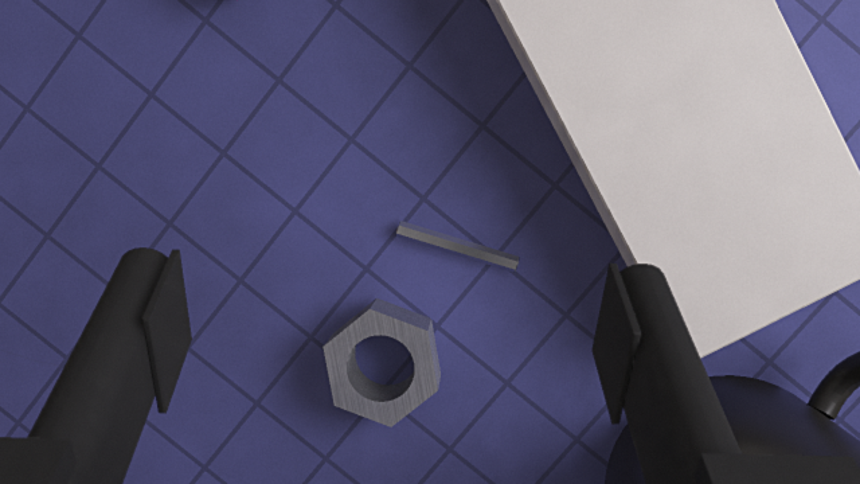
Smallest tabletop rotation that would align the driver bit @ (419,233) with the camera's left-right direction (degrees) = 17
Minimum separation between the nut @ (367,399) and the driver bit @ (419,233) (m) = 0.025
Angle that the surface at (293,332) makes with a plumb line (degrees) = 90
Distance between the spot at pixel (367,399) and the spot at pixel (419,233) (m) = 0.064
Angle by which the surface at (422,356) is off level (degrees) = 0
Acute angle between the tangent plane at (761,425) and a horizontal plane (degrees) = 88
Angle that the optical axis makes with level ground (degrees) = 82
